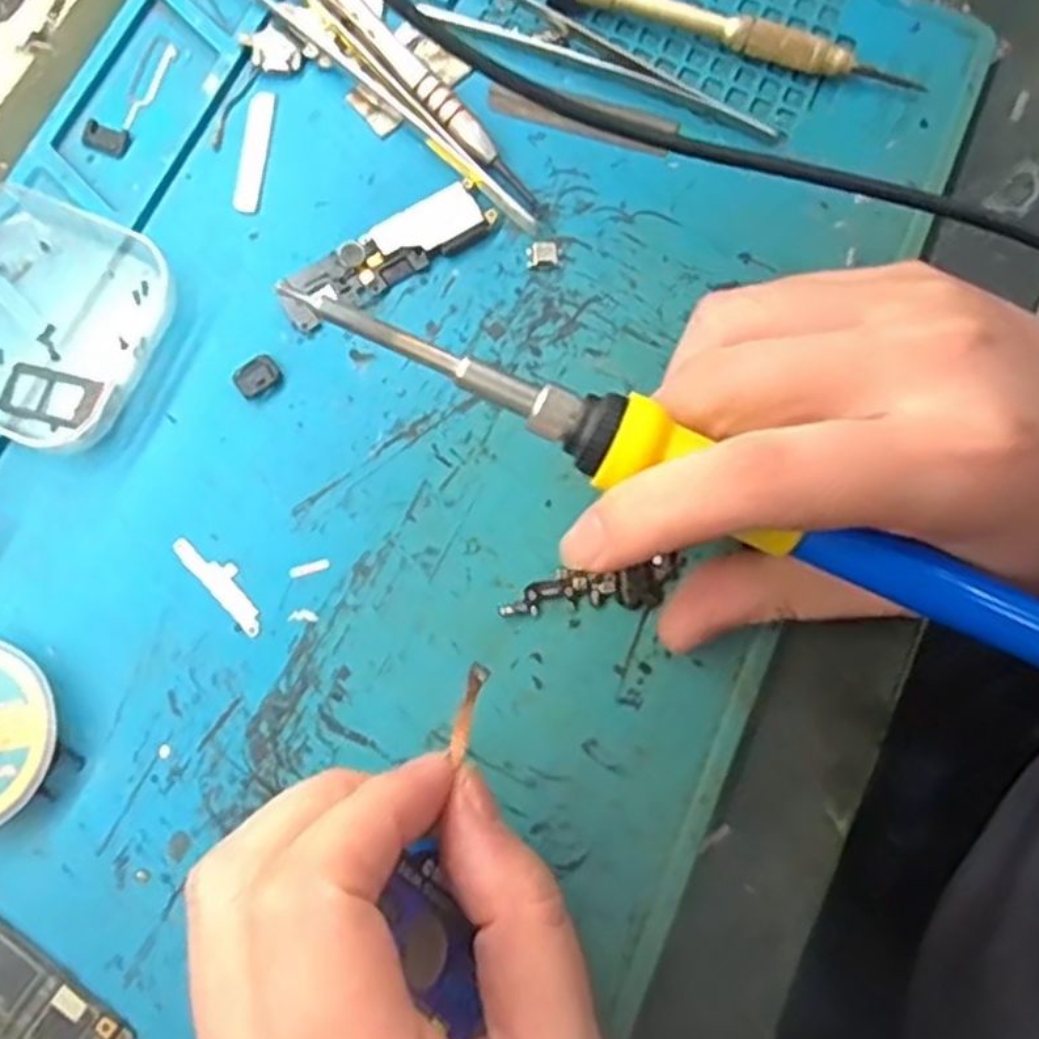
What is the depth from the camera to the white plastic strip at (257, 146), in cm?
26.2
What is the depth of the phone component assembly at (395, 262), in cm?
25.5
